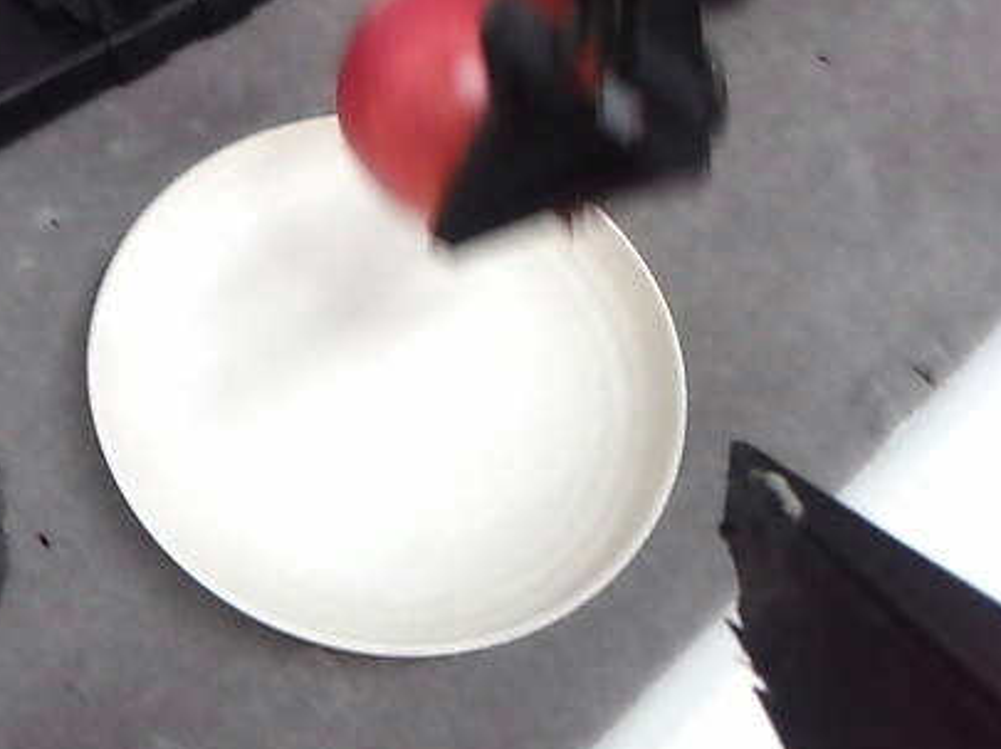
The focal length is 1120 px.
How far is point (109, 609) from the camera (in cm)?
35.4
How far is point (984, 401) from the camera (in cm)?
42.3
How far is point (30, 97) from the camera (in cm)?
45.0
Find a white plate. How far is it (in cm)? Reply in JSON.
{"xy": [399, 446], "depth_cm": 39.0}
